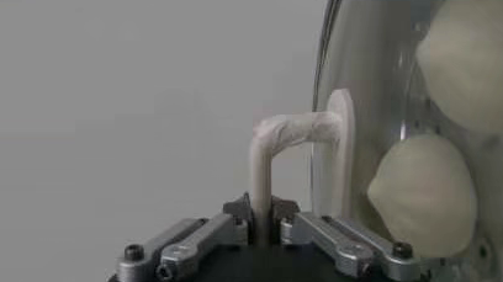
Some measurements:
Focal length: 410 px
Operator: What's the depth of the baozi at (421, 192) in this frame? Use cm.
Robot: 22.7 cm.
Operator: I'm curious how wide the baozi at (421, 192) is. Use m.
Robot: 0.055 m.
